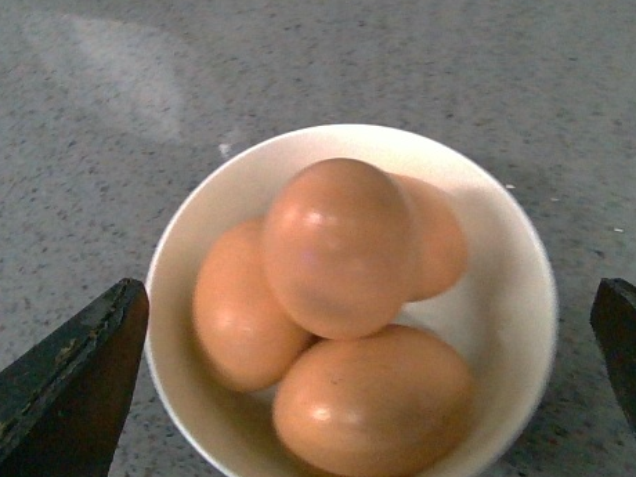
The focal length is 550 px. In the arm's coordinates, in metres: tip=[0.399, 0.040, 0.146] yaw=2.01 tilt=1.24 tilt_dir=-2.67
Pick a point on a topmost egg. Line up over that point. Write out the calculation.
Topmost egg: at (338, 246)
Where the gripper would land: (365, 396)
Error right in the picture ≈ -0.004 m
Error up in the picture ≈ 0.022 m
Picture right, in the arm's axes = (cos(yaw), sin(yaw)) = (cos(2.01), sin(2.01)) = (-0.425, 0.905)
Picture up, in the arm's axes = (-sin(yaw), cos(yaw)) = (-0.905, -0.425)
Move = error right * picture right + error up * picture up = -0.004 * (-0.425, 0.905) + 0.022 * (-0.905, -0.425) = (-0.018, -0.013) m
Goal = tip + move = (0.399, 0.040) + (-0.018, -0.013) = (0.381, 0.027) m
Length of the move = sqrt((-0.018)^2 + (-0.013)^2) = 0.022 m
Lined up already (within 0.02 m)? 0.022 >= 0.02, so no
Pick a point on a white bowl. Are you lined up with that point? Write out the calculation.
White bowl: at (532, 282)
Where the gripper would land: (365, 396)
Error right in the picture ≈ 0.049 m
Error up in the picture ≈ 0.029 m
Picture right, in the arm's axes = (cos(yaw), sin(yaw)) = (cos(2.01), sin(2.01)) = (-0.425, 0.905)
Picture up, in the arm's axes = (-sin(yaw), cos(yaw)) = (-0.905, -0.425)
Move = error right * picture right + error up * picture up = 0.049 * (-0.425, 0.905) + 0.029 * (-0.905, -0.425) = (-0.047, 0.032) m
Goal = tip + move = (0.399, 0.040) + (-0.047, 0.032) = (0.352, 0.072) m
Length of the move = sqrt((-0.047)^2 + 0.032^2) = 0.057 m
Lined up (within 0.02 m)? 0.057 >= 0.02, so no
